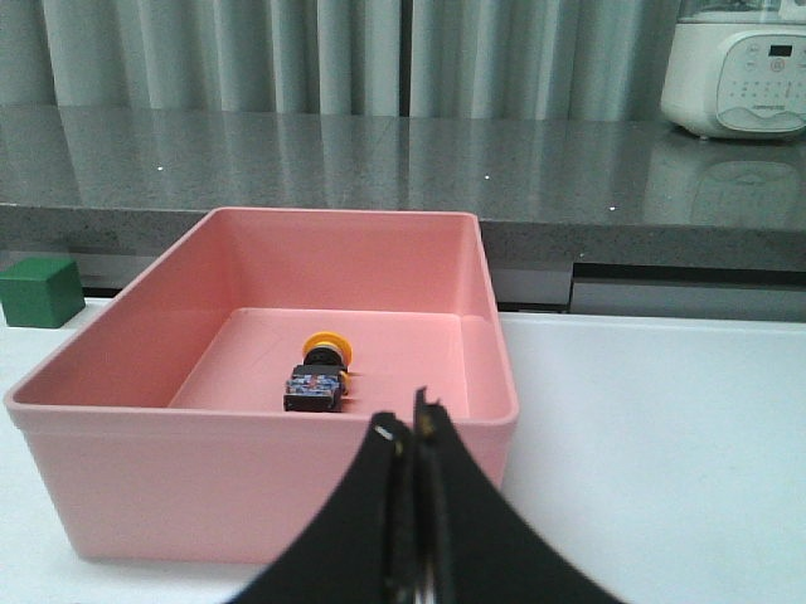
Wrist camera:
Taken left-right from the claw, the pink bin at (171, 456) is located 110 mm left.
To be level with the pink bin at (171, 456), the gripper must still advance 145 mm.
